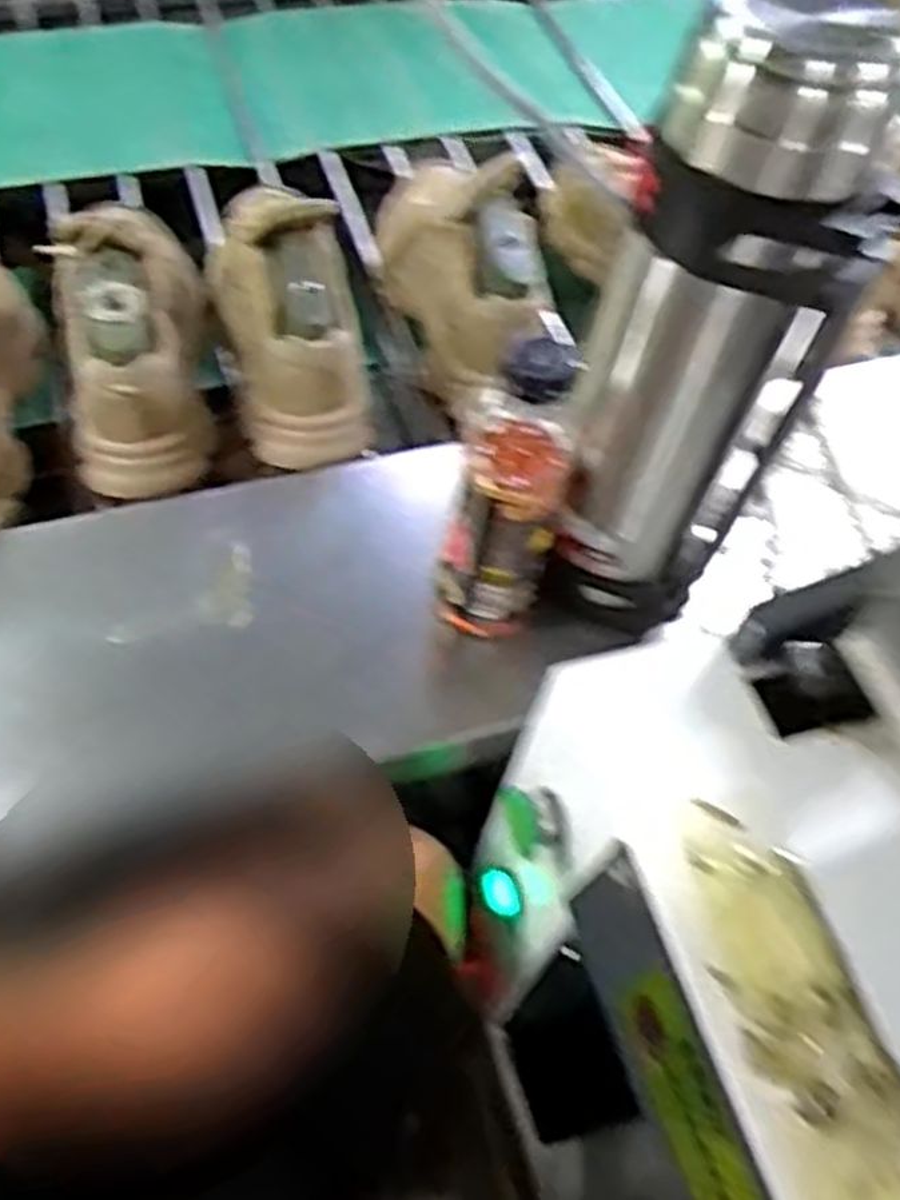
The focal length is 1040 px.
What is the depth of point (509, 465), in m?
0.614
